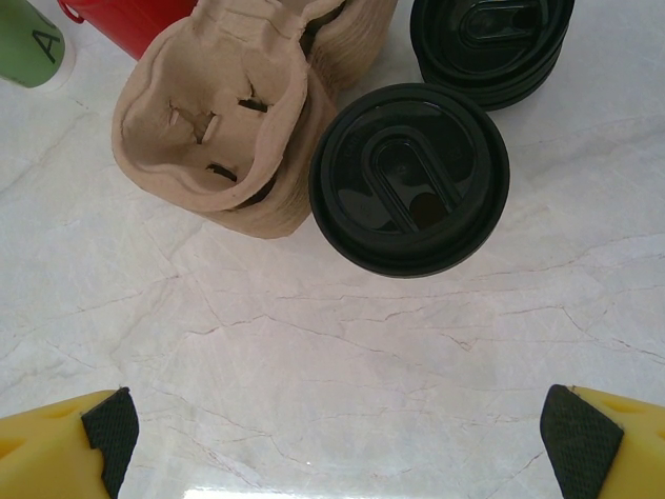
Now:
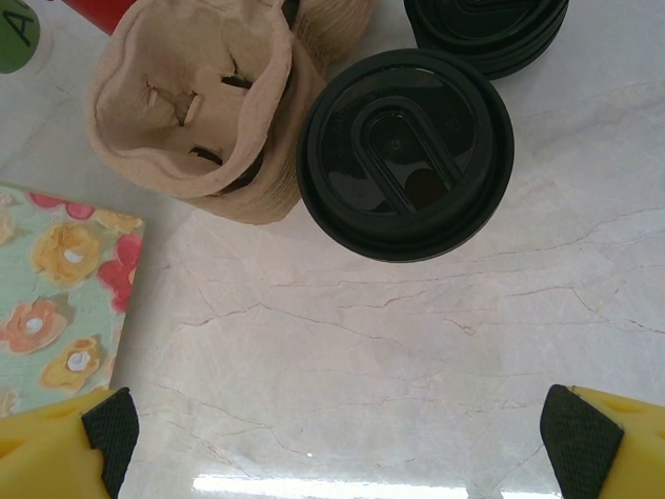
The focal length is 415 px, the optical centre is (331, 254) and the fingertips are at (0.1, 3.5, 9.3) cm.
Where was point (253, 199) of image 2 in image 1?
[265, 215]
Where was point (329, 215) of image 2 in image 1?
[339, 232]
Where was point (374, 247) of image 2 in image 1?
[378, 263]
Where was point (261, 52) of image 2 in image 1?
[277, 79]
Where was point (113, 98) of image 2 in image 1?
[138, 117]
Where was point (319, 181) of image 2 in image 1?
[330, 200]
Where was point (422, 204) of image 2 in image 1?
[425, 225]
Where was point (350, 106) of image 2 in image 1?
[361, 133]
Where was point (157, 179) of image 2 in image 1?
[177, 193]
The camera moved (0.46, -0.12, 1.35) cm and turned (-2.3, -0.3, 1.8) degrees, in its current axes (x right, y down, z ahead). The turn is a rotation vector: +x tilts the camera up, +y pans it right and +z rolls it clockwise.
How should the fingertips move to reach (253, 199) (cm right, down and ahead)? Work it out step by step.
Same point in image 1: (265, 215)
Lens distortion: small, but the parallax is too slight for a reliable depth
Depth by eye ≈ 21.4 cm
Right of the camera = (x - centre x) × depth / focal length = (253 - 331) × 21.4 / 415 = -4.0 cm
Down from the camera = (y - centre y) × depth / focal length = (199 - 254) × 21.4 / 415 = -2.8 cm
From the fingertips = (right, down, depth) - fingertips = (-4.0, -2.8, 21.4) - (0.1, 3.5, 9.3) = (-4.1, -6.3, 12.1) cm
Is that point where the fingertips would close? no
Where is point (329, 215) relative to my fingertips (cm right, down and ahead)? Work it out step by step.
Same point in image 1: (339, 232)
Lens distortion: small
With the camera's turn undone = (339, 232) rotated by (2.3, 0.3, -1.8) degrees = (340, 215)
Shift in x = 340 - 329 = 11 px
Pixels from centre = 340 - 331 = 9 px
Depth = (focal length × move right - pixels from centre × move ahead) / shift = (415 × 0.46 - 9 × 1.35) / 11 = (190.9 - 12.15) / 11 = 178.75 / 11 = 16.2 cm
Right of the camera = (x - centre x) × depth / focal length = (329 - 331) × 16.2 / 415 = -0.1 cm
Down from the camera = (y - centre y) × depth / focal length = (215 - 254) × 16.2 / 415 = -1.5 cm
From the fingertips = (right, down, depth) - fingertips = (-0.1, -1.5, 16.2) - (0.1, 3.5, 9.3) = (-0.2, -5.0, 6.9) cm
Is that point where the fingertips would close? no
